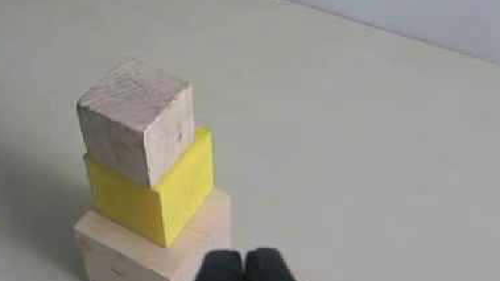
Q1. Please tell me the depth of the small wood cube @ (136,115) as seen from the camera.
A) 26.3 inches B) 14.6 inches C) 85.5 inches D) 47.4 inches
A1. B

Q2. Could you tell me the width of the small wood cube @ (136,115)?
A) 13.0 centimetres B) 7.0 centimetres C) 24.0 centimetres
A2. B

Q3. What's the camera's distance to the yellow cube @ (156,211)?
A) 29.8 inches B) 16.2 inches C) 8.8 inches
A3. B

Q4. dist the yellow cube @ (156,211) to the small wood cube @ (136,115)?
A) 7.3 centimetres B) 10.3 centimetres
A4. A

